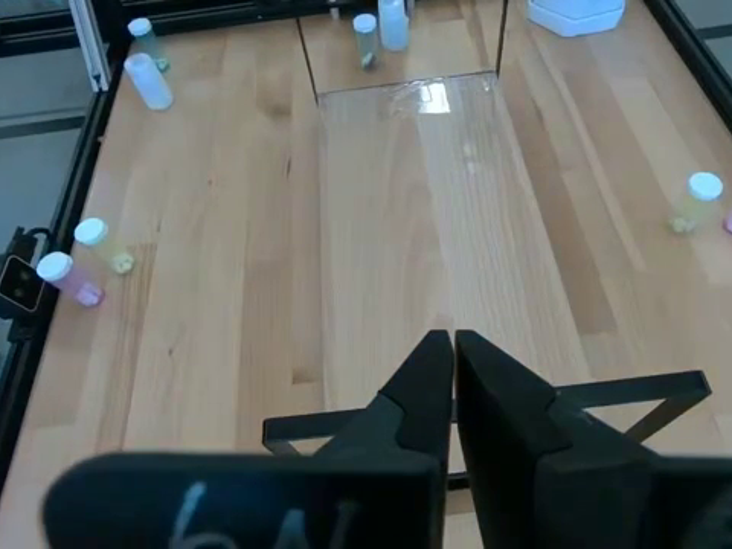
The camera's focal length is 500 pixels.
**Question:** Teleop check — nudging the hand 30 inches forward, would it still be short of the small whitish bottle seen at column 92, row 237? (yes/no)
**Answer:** No

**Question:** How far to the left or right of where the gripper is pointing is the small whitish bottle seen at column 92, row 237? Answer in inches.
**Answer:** 11.5 inches to the left

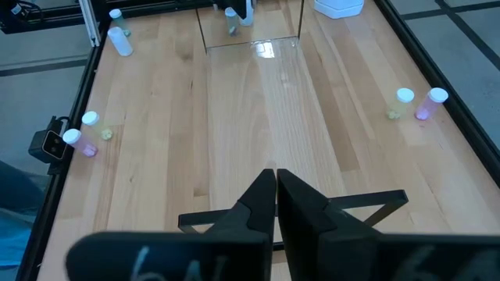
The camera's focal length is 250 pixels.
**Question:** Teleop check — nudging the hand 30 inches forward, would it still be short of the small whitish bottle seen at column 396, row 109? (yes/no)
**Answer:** No

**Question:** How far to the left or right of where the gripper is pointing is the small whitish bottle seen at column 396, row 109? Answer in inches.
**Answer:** 9.9 inches to the right

